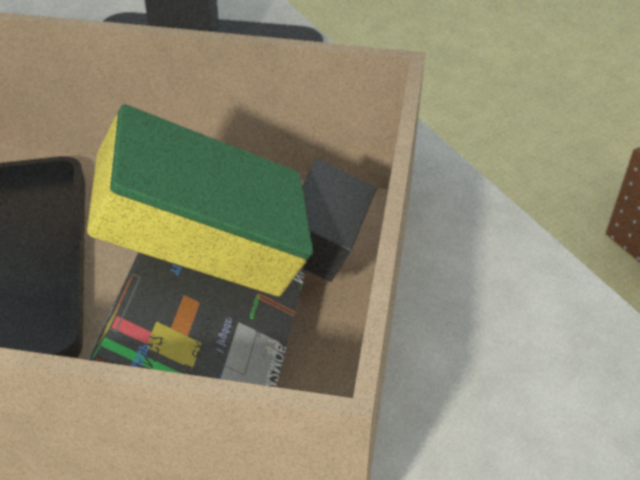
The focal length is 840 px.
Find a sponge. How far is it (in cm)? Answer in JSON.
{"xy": [198, 203], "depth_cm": 42.2}
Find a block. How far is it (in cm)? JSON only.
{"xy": [333, 216], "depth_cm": 50.3}
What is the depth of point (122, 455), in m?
0.413
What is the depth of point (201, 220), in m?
0.418
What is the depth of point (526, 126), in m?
2.301
